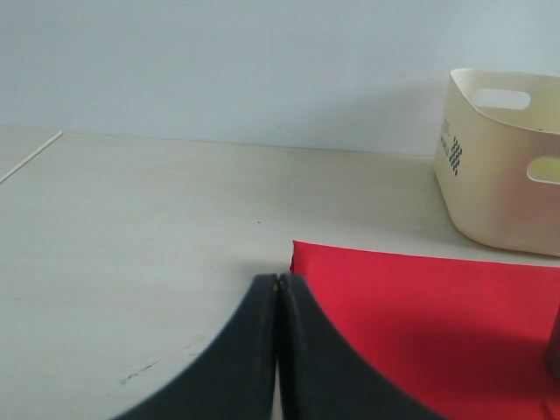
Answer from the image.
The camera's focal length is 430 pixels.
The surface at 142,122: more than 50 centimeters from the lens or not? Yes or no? Yes.
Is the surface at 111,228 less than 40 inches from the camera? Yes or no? Yes.
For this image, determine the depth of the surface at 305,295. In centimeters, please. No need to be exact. I'd estimate 10 centimeters.
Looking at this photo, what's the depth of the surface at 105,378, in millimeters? I'd estimate 318 millimeters.
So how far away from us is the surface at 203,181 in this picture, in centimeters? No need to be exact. Maybe 58 centimeters.
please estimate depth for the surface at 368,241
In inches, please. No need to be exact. It's 19 inches away.
